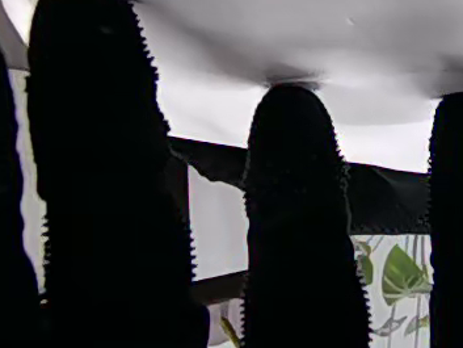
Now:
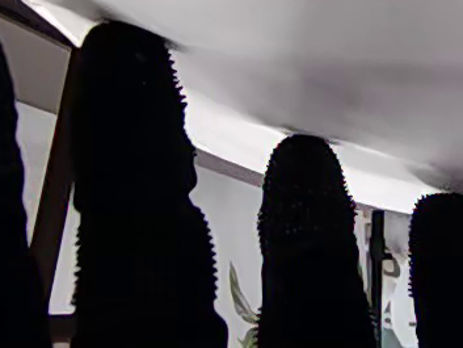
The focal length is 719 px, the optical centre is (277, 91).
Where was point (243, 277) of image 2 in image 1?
hidden
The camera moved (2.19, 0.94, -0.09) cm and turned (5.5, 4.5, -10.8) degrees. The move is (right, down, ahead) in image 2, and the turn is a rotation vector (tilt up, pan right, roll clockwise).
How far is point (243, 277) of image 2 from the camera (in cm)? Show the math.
In image 1: hidden, so can't triangulate
Depth ~ 91.4 cm
